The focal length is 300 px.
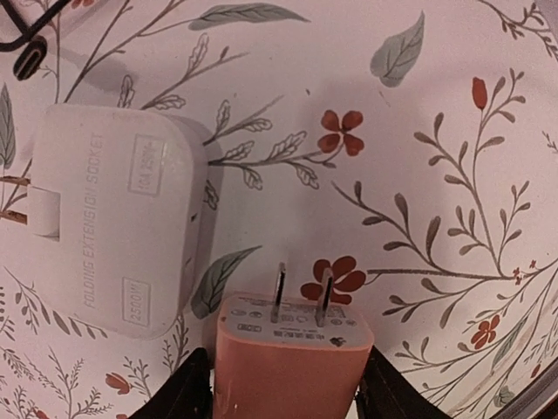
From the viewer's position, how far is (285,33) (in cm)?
7.8

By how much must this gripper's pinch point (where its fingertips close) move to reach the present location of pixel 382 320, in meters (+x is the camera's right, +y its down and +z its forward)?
(0.034, -0.013, 0.001)

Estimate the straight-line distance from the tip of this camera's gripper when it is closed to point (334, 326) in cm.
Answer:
2.7

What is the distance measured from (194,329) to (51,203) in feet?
0.200

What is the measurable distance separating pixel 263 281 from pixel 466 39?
109mm

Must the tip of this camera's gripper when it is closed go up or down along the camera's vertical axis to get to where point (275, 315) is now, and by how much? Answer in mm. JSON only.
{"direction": "up", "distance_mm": 22}

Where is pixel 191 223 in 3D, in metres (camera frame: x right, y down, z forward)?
(-0.023, 0.004, 0.075)

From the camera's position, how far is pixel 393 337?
0.315ft

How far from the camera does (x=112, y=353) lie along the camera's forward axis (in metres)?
0.093

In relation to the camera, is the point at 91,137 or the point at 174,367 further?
the point at 174,367

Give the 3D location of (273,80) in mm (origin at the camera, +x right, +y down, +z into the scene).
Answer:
(-2, -37, 81)

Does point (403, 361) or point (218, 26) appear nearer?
point (218, 26)

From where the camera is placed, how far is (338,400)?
2.83 inches

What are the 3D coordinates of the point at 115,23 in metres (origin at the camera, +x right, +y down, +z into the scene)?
(-0.054, -0.061, 0.074)

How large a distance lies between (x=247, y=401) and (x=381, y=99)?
0.096 m

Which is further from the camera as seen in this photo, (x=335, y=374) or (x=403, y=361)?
(x=403, y=361)

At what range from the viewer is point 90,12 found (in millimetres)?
73

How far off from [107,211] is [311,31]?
77 millimetres

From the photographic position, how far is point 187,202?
6.9 centimetres

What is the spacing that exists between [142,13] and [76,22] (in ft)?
0.090

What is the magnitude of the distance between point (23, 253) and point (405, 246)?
0.464ft

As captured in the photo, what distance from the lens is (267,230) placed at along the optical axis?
0.088 meters

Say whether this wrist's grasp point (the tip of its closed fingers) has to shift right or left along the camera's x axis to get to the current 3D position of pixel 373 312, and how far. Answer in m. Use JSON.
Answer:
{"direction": "right", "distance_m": 0.030}

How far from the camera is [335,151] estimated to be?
0.085 m

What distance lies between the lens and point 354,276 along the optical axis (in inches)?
3.59
